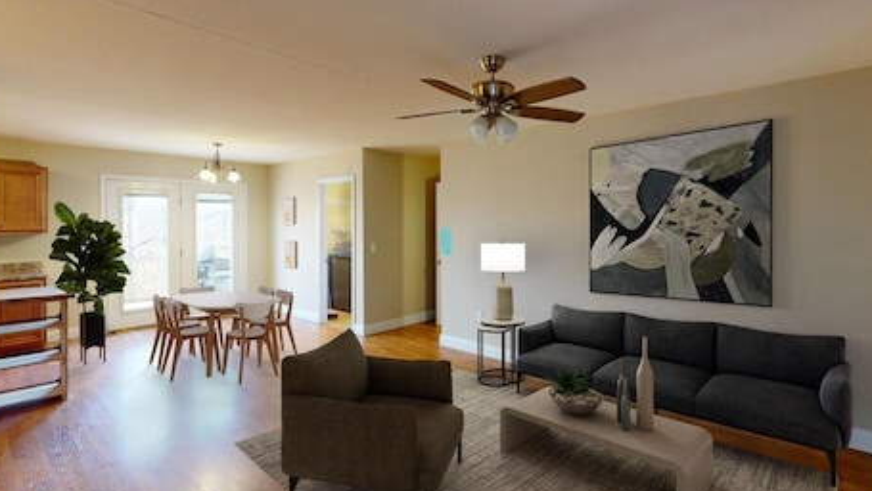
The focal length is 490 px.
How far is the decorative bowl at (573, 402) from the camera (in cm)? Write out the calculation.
Opposite edges: (551, 397), (602, 400)
Actual size ≈ 30.3 cm
Size in the image = √((602 − 551)² + (400 − 397)²) = 51 px
Depth = focal length × actual size / size in the image = 490 × 30.3 / 51 = 291.1 cm
